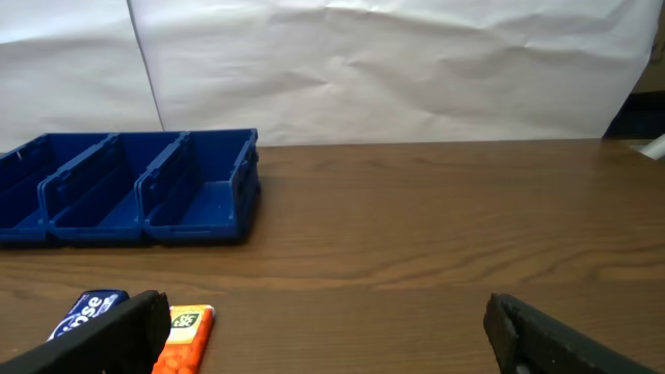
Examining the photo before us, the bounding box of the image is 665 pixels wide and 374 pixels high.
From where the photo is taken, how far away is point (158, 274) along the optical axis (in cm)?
34.3

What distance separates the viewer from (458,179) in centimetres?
50.3

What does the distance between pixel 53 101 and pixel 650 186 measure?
0.931m

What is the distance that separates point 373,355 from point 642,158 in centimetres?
58.8

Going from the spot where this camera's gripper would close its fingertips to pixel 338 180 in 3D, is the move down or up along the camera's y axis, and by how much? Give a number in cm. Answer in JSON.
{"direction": "up", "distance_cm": 4.5}

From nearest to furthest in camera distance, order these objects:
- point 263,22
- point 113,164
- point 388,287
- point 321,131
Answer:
point 388,287, point 113,164, point 263,22, point 321,131

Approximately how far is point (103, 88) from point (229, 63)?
214mm

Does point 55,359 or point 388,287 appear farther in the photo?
point 388,287

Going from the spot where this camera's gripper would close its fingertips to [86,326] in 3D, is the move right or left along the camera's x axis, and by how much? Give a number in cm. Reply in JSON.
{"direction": "left", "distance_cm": 5.2}

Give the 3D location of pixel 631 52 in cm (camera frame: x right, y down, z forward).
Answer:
(48.3, -22.2, 54.4)

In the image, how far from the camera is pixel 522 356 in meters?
0.084

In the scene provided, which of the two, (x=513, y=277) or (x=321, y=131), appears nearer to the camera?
(x=513, y=277)

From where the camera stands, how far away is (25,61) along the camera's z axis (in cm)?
53.1

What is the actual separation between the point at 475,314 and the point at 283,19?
0.461m

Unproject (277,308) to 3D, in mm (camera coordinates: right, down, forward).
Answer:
(-47, 106, 305)

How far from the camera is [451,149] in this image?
0.593m

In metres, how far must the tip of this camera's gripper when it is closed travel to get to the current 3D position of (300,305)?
0.222

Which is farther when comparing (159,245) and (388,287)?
(159,245)

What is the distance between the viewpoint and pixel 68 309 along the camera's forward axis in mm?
308

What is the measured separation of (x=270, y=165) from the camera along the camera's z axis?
1.805 feet

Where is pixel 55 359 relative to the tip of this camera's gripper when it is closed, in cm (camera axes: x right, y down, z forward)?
(-4.8, -0.1, -4.0)

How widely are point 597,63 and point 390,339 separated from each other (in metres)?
0.576

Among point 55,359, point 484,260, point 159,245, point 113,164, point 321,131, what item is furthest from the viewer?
point 321,131

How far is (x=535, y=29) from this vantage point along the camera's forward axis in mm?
520

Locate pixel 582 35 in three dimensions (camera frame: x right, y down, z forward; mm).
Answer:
(393, -242, 527)

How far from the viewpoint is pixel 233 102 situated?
56.5 cm

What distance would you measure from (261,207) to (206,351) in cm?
20.6
